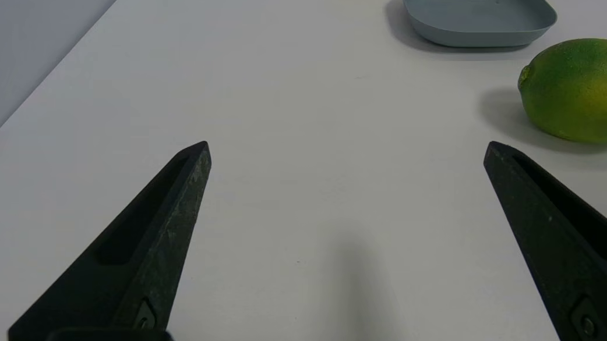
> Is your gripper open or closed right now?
My gripper is open, with a wide gap between its two fingers.
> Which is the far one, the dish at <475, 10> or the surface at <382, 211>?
Looks like the dish at <475, 10>.
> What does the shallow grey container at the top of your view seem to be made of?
Smooth plastic, by the look of it
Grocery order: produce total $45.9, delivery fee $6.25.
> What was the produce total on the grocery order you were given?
$45.9
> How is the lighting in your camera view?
The lighting is soft and somewhat dim, with faint shadows on the pale surface.
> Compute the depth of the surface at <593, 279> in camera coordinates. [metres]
The depth is 0.073 metres.
